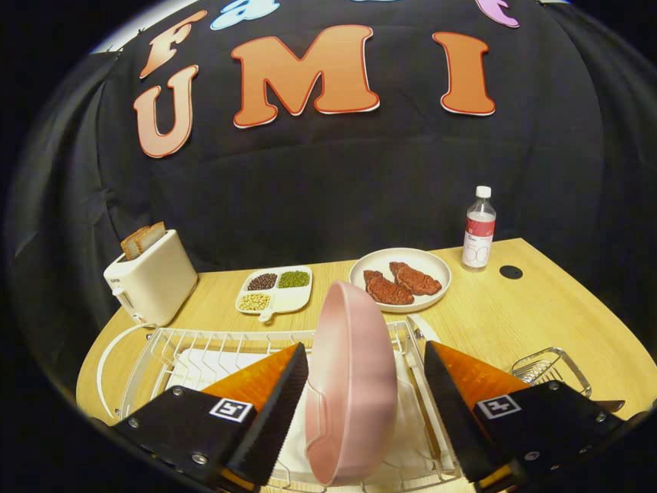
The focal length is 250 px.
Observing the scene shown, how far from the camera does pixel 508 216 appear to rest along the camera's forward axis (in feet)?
1.83

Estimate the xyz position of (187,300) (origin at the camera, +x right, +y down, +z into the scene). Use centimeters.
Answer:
(-32.8, 13.9, 49.6)

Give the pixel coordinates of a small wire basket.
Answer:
(553, 362)

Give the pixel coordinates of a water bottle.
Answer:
(479, 228)

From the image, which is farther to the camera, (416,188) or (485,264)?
(416,188)

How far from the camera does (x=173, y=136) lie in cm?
52.4

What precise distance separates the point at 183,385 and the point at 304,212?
504mm

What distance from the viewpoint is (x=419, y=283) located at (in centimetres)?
41.9

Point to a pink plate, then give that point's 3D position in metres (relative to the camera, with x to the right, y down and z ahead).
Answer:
(356, 388), at (0.010, 0.071, 0.091)

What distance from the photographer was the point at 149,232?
1.379 feet

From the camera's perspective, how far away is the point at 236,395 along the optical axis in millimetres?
85

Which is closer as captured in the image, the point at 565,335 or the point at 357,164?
the point at 565,335

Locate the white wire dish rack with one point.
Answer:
(205, 343)

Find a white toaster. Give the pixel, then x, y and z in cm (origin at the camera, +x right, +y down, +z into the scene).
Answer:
(151, 282), at (-34.2, 7.6, 38.2)

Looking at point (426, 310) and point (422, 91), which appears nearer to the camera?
point (426, 310)

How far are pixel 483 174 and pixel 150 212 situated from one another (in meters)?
1.00

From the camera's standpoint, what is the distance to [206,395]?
75 millimetres

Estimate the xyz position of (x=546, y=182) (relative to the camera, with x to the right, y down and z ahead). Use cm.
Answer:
(60.5, -21.3, 47.7)

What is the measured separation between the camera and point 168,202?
63.4cm

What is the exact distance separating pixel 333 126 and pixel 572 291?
64.4 cm

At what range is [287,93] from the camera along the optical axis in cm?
46.5

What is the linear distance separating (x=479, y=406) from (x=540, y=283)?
1.506ft

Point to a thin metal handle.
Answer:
(611, 404)
